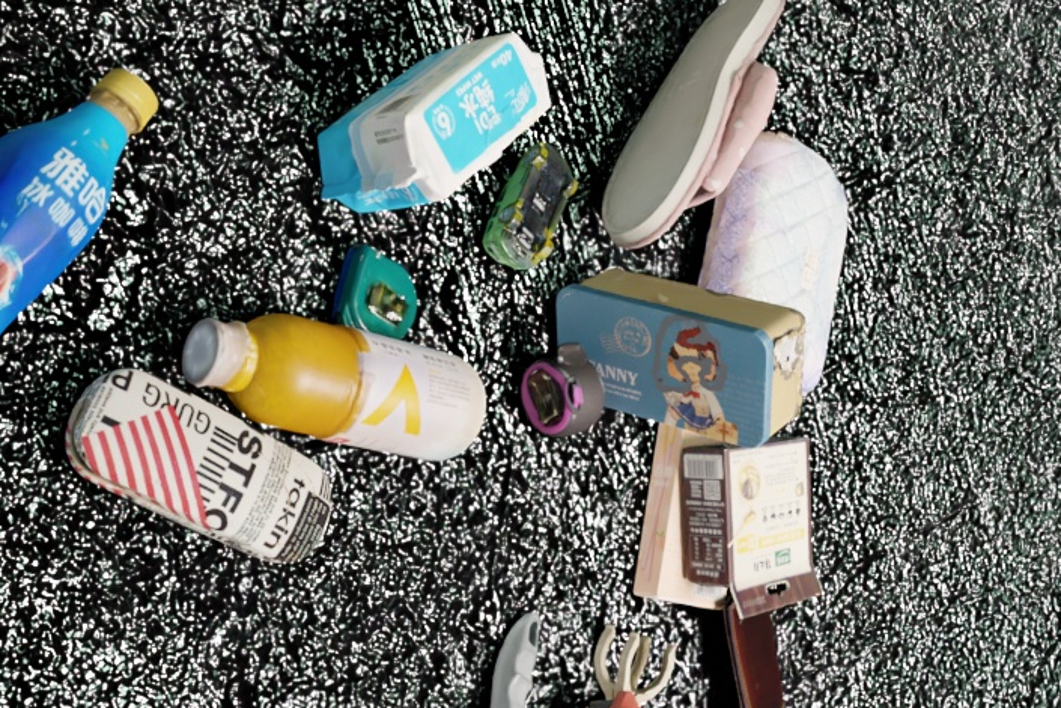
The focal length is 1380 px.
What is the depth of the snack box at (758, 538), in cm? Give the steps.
Edges: (749, 447), (749, 617)
True span ≈ 13.0 cm
Span in the image = 617 - 447 = 170 px
Distance from the camera = focal length × true span / span in the image = 1380 × 13.0 / 170 = 105.5 cm
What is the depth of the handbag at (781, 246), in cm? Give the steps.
Edges: (766, 131), (804, 393)
True span ≈ 21.2 cm
Span in the image = √((804 - 766)² + (393 - 131)²) = 265 px
Distance from the camera = focal length × true span / span in the image = 1380 × 21.2 / 265 = 110.4 cm
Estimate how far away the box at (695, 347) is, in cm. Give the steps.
Edges: (555, 326), (801, 385)
True span ≈ 17.4 cm
Span in the image = √((801 - 555)² + (385 - 326)²) = 253 px
Distance from the camera = focal length × true span / span in the image = 1380 × 17.4 / 253 = 94.9 cm
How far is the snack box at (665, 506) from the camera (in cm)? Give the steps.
Edges: (704, 436), (679, 604)
True span ≈ 13.2 cm
Span in the image = √((704 - 679)² + (604 - 436)²) = 170 px
Distance from the camera = focal length × true span / span in the image = 1380 × 13.2 / 170 = 107.2 cm
